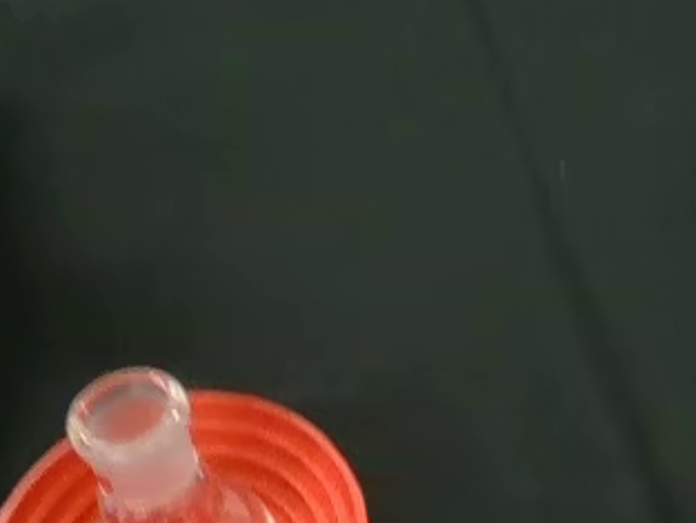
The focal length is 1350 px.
Less than 200 millimeters from the camera: is that where the surface at (445, 366) is? Return a boolean.
false
The surface at (185, 410) is how far from the camera? (in mm) Digits only.
295
Please report the distance between the lens and the surface at (56, 114). (in mm) Digits only.
520
distance from the surface at (56, 114) to the surface at (185, 410)? (in mm) Digits only.
253
